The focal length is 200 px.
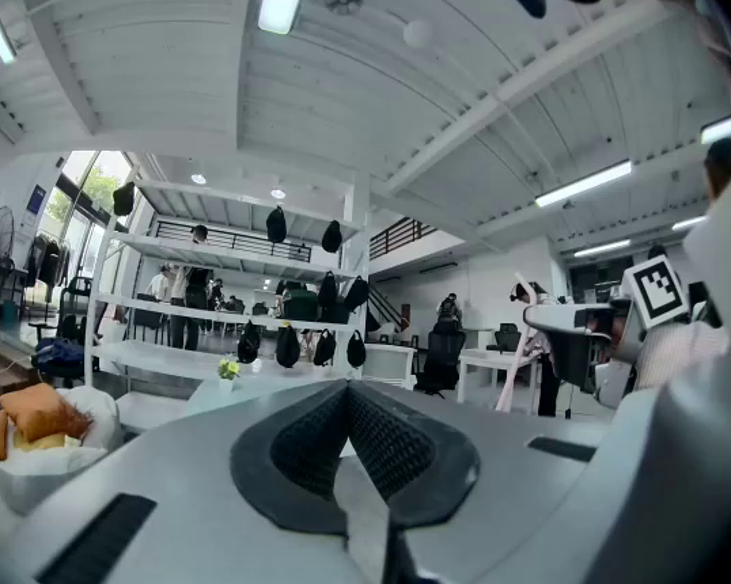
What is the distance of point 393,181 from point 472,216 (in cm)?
173.3

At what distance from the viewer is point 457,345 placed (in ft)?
7.69

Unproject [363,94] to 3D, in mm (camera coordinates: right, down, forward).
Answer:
(29, -1682, 1327)

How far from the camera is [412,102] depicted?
1.40 metres

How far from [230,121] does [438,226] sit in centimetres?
308.7

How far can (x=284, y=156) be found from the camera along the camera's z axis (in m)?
1.90

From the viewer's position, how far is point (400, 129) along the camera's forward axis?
67.48 inches

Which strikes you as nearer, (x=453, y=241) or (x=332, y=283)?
(x=332, y=283)

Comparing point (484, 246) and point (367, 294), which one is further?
point (484, 246)

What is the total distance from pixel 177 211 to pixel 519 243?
5436 mm

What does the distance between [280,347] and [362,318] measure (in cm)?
64.8

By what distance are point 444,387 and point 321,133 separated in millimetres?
2980

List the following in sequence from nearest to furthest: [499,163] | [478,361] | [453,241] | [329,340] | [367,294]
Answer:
1. [329,340]
2. [367,294]
3. [478,361]
4. [499,163]
5. [453,241]

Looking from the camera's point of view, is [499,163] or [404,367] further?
[499,163]

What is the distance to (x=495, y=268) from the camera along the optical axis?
412.5 centimetres

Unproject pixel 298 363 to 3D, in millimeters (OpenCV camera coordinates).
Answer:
(-606, 663, 1770)

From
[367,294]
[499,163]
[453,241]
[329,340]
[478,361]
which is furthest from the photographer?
[453,241]

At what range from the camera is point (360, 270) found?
67.17 inches

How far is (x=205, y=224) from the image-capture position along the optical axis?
1.56m

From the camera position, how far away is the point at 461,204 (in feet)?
9.67

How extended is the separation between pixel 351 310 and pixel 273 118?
1995mm

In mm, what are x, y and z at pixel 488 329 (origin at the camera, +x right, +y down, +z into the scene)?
(2588, 792, 4033)

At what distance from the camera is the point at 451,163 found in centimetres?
211.9
